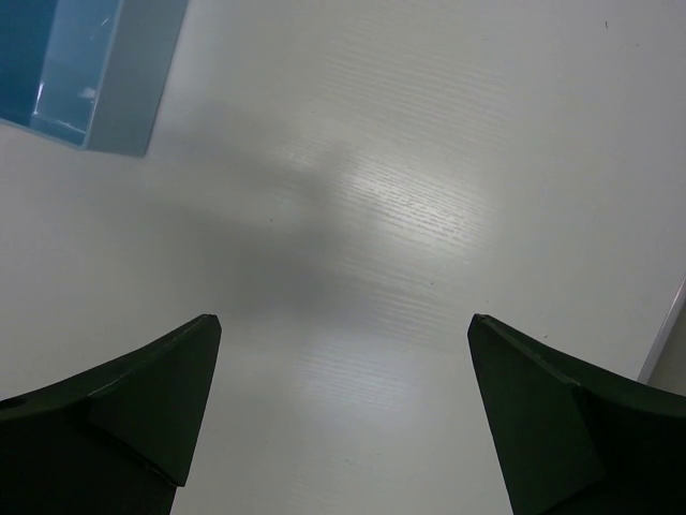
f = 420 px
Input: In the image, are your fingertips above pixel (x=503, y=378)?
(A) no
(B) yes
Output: B
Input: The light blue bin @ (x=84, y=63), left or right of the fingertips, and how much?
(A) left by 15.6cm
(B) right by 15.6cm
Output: A
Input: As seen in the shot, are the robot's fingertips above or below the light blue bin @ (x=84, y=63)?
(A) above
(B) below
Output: B
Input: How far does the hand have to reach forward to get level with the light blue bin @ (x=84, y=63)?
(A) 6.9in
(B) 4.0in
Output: A
